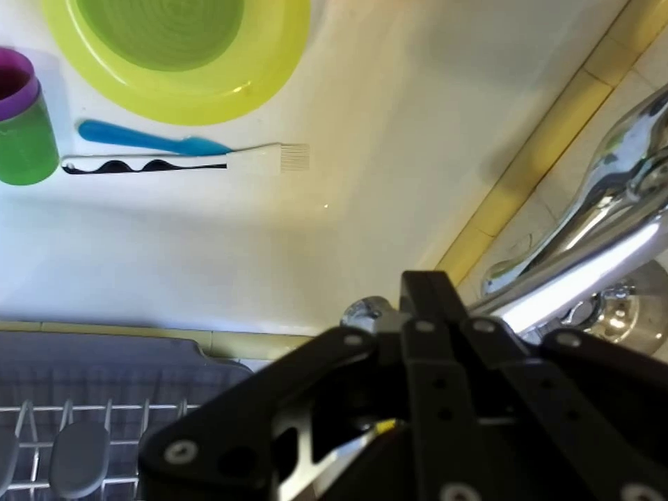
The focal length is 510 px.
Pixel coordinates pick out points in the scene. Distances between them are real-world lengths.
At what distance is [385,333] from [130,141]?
458mm

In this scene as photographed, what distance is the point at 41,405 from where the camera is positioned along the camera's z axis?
0.44 metres

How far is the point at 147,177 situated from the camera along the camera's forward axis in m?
0.55

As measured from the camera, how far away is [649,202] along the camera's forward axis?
0.20 metres

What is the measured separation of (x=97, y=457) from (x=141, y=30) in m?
0.33

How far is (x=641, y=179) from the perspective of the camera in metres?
0.22

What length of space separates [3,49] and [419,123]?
0.36 metres

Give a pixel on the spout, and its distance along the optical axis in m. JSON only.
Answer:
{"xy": [577, 278], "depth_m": 0.206}

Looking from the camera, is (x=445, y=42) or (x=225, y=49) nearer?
(x=225, y=49)

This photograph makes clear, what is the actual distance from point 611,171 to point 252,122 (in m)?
0.37

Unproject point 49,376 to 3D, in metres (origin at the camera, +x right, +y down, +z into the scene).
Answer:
(-0.250, 0.111, 0.446)

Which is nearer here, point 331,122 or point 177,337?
point 177,337

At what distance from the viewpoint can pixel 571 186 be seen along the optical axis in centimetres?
38.3

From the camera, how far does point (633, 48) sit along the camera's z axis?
0.34 m

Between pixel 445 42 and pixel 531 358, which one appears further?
pixel 445 42

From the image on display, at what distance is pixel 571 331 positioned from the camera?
12.2 centimetres

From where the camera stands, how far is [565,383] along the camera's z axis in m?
0.10

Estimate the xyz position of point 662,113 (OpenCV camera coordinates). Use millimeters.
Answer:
(138, -58, 217)
